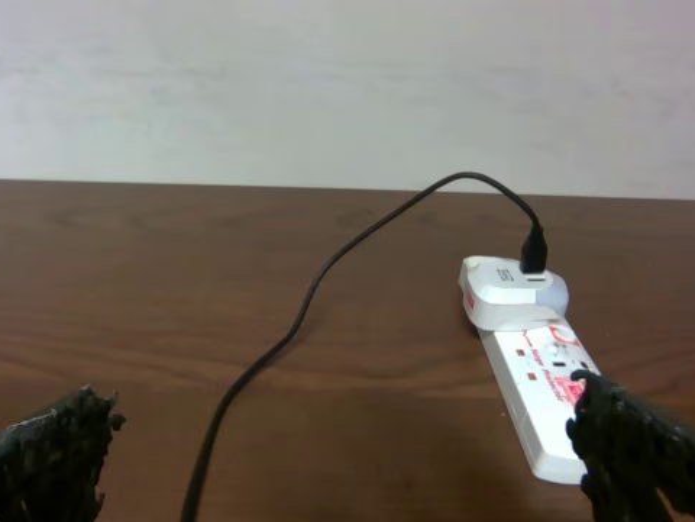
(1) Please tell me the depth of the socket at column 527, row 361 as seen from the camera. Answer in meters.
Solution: 0.321
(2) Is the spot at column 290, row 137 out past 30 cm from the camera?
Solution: Yes
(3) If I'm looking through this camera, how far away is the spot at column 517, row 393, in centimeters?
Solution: 30.2
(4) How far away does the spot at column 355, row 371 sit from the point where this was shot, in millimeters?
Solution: 336
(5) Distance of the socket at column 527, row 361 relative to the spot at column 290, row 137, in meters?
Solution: 0.400
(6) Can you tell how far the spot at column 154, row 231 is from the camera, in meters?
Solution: 0.509
